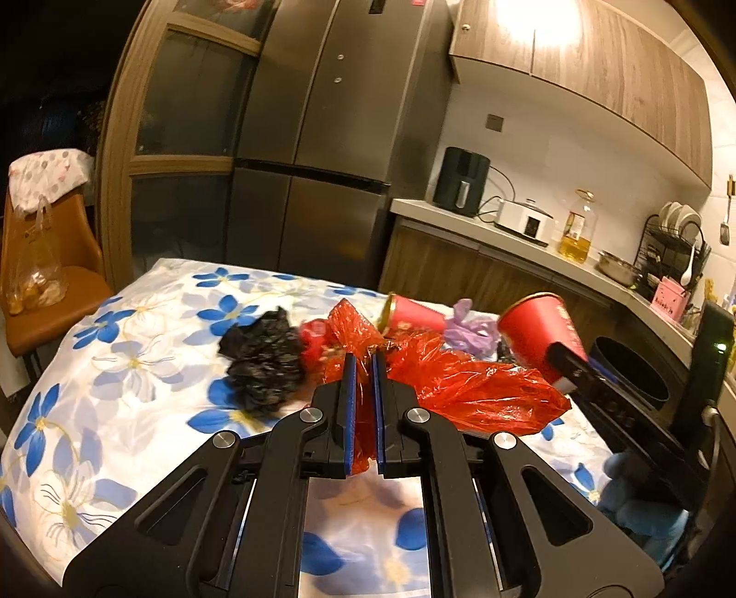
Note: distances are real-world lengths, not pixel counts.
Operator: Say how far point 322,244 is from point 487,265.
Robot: 58.6 centimetres
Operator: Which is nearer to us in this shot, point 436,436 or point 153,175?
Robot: point 436,436
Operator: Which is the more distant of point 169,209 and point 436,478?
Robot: point 169,209
